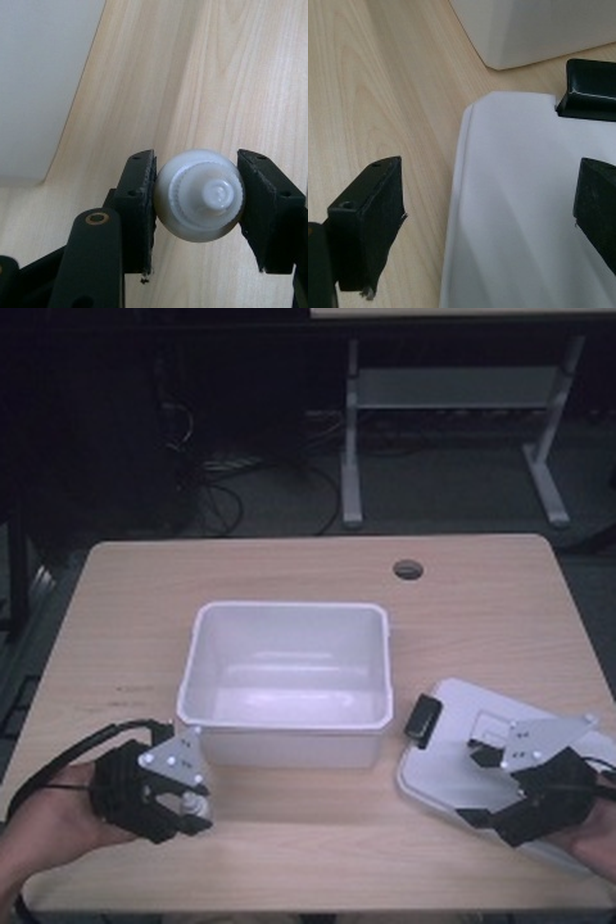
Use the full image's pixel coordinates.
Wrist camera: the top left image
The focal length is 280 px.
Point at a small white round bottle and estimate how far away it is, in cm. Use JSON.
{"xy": [198, 193], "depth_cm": 8.3}
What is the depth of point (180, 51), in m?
0.203
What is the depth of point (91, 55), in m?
0.200
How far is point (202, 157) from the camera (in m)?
0.091
